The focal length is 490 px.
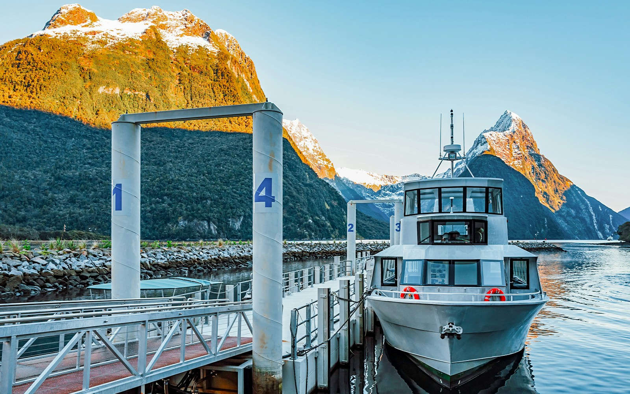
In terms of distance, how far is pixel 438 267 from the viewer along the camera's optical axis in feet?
51.2

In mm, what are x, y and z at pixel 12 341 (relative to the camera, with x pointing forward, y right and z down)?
(5750, -3535, 1681)

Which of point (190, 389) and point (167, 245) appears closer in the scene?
point (190, 389)

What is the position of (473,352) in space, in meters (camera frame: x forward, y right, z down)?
(13.58, 4.37, 4.30)

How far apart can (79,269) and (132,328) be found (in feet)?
91.5

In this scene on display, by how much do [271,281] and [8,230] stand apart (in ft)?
233

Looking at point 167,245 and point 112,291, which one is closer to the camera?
point 112,291

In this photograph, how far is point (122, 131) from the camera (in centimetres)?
1156

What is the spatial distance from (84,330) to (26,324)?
1099mm

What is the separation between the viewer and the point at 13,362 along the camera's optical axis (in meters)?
5.80

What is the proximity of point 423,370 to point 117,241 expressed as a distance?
9.23 metres

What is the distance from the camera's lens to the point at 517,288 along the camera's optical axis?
15.7 m

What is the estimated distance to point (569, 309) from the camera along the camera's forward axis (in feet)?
99.9

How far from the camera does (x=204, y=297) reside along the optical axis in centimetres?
1658

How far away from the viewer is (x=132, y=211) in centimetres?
1156

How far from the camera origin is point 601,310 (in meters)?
30.0

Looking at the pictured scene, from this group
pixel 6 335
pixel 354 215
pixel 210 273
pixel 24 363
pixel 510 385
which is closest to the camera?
pixel 6 335

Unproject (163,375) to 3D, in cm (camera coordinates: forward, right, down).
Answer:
(829, -255, 301)

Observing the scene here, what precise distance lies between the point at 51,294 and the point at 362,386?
2300 centimetres

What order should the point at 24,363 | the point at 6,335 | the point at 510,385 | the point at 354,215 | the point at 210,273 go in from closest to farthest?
the point at 6,335
the point at 24,363
the point at 510,385
the point at 354,215
the point at 210,273

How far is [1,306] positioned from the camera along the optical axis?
8.98 m

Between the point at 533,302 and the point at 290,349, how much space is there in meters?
7.34

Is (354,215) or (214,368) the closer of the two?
(214,368)
